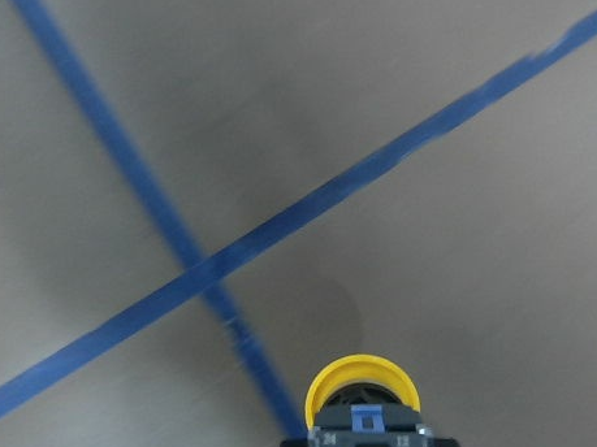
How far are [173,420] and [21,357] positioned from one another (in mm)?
63

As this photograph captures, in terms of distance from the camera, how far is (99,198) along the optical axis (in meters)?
0.247

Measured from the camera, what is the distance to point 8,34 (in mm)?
246

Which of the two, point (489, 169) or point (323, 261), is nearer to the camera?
point (323, 261)

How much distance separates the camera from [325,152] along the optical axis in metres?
0.271

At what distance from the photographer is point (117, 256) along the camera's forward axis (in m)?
0.246

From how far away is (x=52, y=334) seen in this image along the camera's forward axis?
23.7 cm

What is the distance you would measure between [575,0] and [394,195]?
14.5 cm

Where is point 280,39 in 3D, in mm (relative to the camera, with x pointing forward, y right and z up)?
(272, -8, 81)

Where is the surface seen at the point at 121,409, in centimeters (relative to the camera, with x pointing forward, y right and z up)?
(24.0, -7.1, -7.5)

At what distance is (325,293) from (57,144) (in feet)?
0.412

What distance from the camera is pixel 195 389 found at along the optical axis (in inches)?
9.72

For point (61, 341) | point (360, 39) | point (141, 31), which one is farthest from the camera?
point (360, 39)

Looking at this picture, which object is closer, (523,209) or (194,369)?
(194,369)

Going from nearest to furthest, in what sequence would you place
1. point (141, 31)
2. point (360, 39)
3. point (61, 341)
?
1. point (61, 341)
2. point (141, 31)
3. point (360, 39)

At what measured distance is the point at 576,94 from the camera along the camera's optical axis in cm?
30.4

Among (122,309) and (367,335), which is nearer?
(122,309)

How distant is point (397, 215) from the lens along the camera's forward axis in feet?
0.904

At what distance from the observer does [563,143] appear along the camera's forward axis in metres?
0.299

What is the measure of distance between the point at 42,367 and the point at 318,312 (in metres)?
0.113

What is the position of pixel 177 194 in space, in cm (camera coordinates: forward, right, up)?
(25.4, -5.0, 1.2)

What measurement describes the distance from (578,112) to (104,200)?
0.232m
